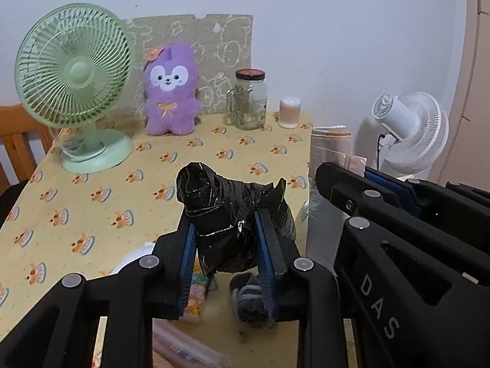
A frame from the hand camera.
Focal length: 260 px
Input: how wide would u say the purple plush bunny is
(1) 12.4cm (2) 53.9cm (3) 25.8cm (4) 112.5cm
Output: 1
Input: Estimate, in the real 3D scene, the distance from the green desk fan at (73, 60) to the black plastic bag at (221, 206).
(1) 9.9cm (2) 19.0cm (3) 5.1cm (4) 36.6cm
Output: 4
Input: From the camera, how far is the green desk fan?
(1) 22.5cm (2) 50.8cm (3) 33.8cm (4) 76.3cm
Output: 3
